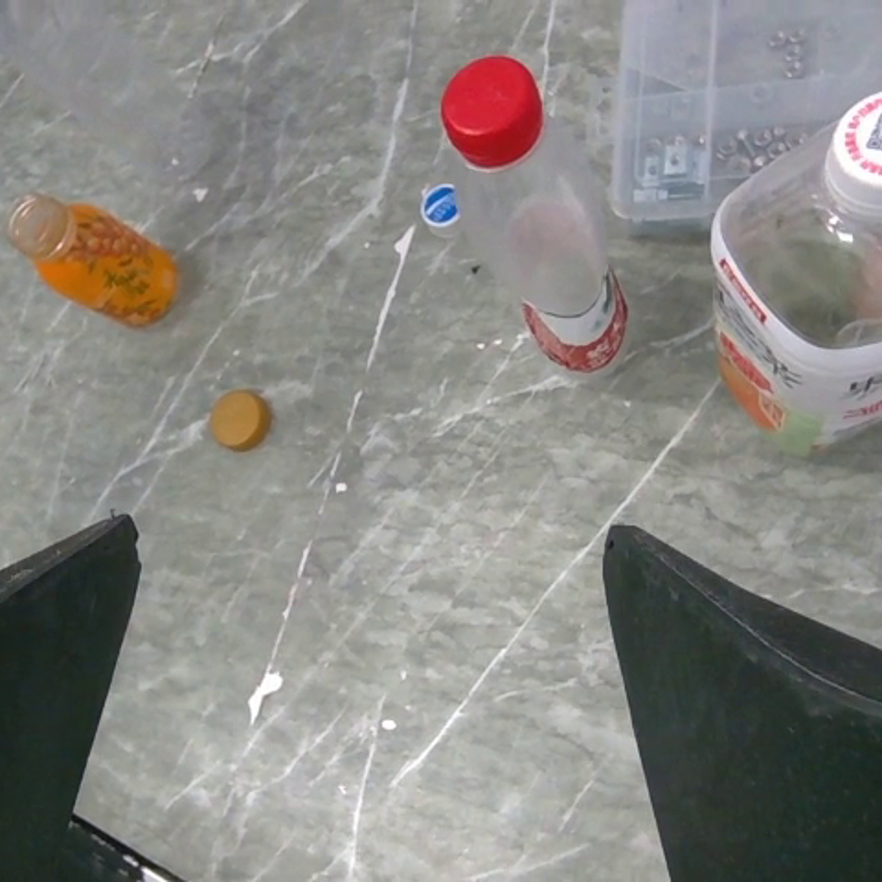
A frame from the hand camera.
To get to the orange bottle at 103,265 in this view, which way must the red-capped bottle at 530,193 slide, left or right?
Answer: left
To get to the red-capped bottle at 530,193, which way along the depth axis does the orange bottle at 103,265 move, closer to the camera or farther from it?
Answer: closer
